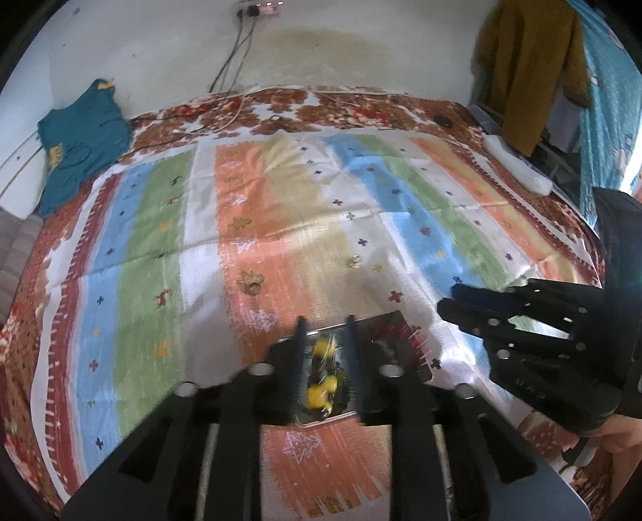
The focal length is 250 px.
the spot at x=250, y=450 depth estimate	4.4 cm.
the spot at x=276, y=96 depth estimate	78.2 cm.
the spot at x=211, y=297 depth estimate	31.0 cm.
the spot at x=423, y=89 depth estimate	94.4 cm.
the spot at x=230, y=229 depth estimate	40.3 cm.
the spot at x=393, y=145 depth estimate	70.9 cm.
